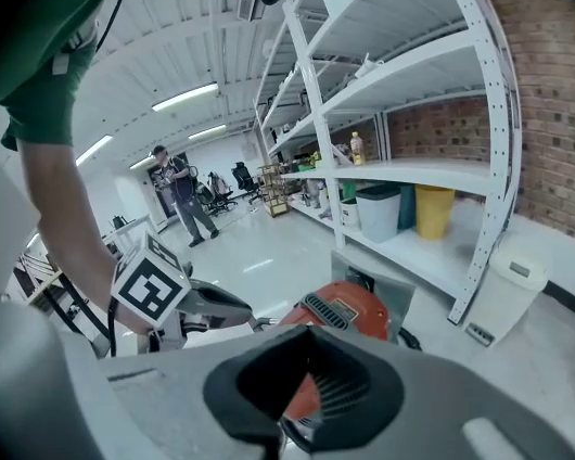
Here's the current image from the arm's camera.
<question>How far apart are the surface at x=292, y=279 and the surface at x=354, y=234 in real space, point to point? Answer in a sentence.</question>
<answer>The vector from the surface at x=292, y=279 to the surface at x=354, y=234 has a length of 53.0 centimeters.</answer>
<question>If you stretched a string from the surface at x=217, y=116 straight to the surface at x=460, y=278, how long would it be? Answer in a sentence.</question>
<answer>The distance separating the surface at x=217, y=116 and the surface at x=460, y=278 is roughly 624.4 centimeters.</answer>
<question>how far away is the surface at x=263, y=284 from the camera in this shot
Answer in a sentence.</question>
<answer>In camera coordinates, the surface at x=263, y=284 has a depth of 115.5 centimeters.</answer>
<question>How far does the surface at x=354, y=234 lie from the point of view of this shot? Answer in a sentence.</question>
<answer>From the lens, the surface at x=354, y=234 is about 105.0 centimeters away.</answer>
